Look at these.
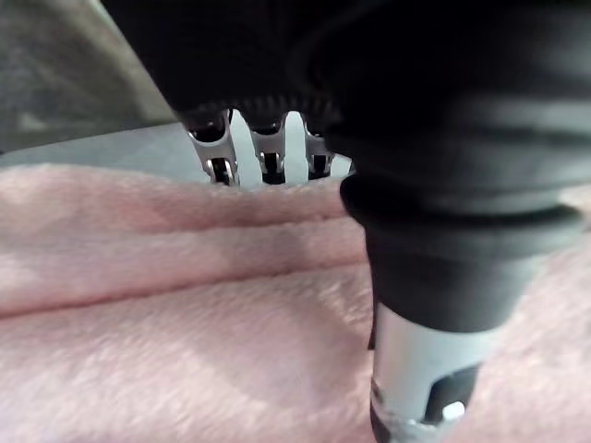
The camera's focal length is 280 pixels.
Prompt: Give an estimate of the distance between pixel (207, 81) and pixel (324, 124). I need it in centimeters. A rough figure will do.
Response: About 4cm.

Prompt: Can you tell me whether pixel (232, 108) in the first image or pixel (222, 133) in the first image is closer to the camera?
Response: Pixel (232, 108) in the first image.

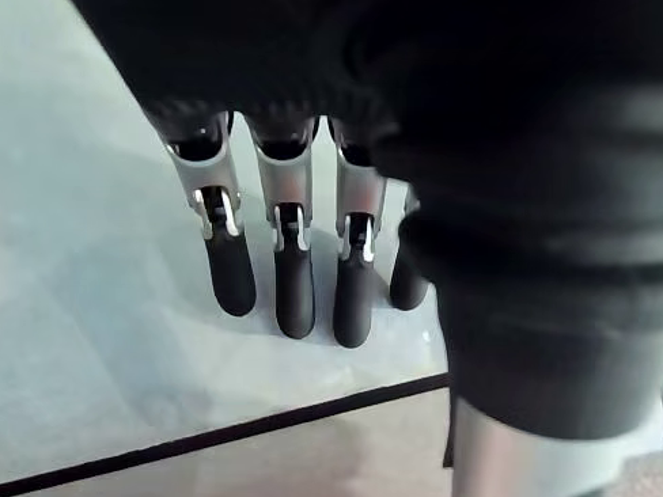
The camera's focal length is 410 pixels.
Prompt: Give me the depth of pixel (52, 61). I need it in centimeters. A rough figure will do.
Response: About 14cm.

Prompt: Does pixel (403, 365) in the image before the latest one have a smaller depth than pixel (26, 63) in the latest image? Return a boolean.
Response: True

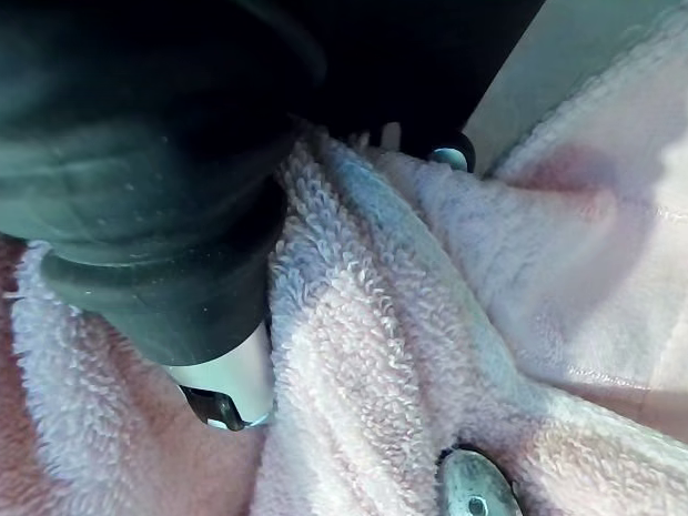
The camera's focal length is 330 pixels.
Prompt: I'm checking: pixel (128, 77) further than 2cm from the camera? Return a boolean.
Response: True

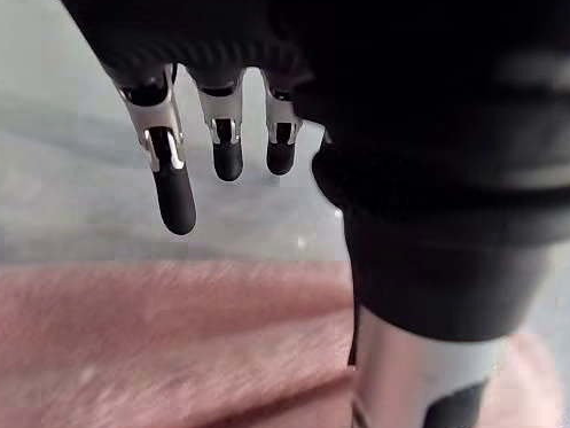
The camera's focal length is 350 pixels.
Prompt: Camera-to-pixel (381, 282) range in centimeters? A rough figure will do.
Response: About 7cm.

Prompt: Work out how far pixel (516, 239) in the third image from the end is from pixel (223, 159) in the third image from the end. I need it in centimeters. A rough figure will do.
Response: About 8cm.

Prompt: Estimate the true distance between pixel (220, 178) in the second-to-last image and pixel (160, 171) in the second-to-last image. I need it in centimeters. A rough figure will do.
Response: About 1cm.

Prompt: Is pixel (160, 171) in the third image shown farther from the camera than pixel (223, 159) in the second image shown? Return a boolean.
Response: False

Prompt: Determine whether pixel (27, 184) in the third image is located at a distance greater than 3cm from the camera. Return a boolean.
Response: True

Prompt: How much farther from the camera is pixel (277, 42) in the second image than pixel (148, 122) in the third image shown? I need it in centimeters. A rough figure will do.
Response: 2cm.

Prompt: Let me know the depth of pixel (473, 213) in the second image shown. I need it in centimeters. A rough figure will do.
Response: About 6cm.

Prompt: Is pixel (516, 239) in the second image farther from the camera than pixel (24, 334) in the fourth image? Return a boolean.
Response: False

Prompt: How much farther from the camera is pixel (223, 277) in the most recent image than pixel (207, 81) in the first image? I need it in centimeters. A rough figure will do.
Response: 7cm.

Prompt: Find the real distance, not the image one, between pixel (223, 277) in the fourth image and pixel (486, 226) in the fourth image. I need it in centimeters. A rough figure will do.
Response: About 11cm.

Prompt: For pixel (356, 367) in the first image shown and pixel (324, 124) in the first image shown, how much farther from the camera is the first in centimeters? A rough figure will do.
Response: About 3cm.

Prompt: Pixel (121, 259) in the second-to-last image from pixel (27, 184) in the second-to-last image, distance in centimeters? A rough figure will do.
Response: About 2cm.

